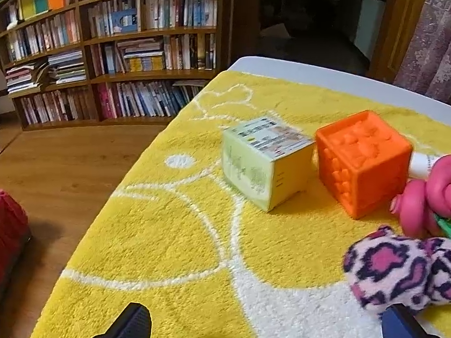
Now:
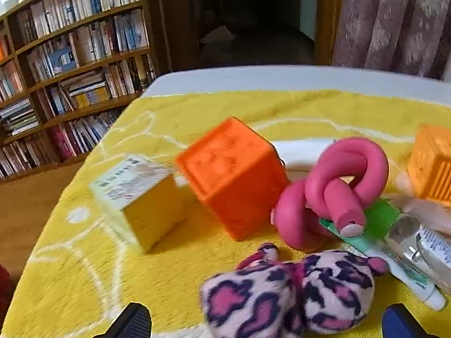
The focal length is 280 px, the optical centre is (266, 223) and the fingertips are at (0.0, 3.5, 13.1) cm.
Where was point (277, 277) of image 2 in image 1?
[423, 247]
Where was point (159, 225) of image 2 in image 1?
[288, 188]
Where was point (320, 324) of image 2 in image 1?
[442, 293]
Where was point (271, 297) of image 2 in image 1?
[422, 261]
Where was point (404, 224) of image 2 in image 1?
out of view
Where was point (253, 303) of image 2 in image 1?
[410, 264]
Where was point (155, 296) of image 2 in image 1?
[281, 253]
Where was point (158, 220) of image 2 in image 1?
[290, 182]
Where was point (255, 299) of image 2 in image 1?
[411, 261]
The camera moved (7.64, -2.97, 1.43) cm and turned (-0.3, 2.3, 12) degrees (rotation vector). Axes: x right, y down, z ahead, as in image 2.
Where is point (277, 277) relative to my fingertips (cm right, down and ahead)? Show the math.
In image 1: (423, 247)
Lens distortion: too large to triangulate
Depth ~ 12.6 cm
Right of the camera = (x - centre x) * depth / focal length = (277 - 266) * 12.6 / 280 = 0.5 cm
Down from the camera = (y - centre y) * depth / focal length = (277 - 223) * 12.6 / 280 = 2.4 cm
From the fingertips = (right, down, depth) - fingertips = (0.5, 2.4, 12.6) - (0.0, 3.5, 13.1) = (0.5, -1.1, -0.5) cm
Is that point where the fingertips would close? maybe
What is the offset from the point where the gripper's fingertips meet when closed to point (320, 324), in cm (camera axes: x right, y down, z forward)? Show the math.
In image 1: (442, 293)
Lens distortion: too large to triangulate
Depth ~ 12.3 cm
Right of the camera ~ 2.5 cm
Down from the camera ~ 4.7 cm
From the fingertips = (right, down, depth) - fingertips = (2.5, 4.7, 12.3) - (0.0, 3.5, 13.1) = (2.5, 1.2, -0.8) cm
Is that point where the fingertips would close? maybe
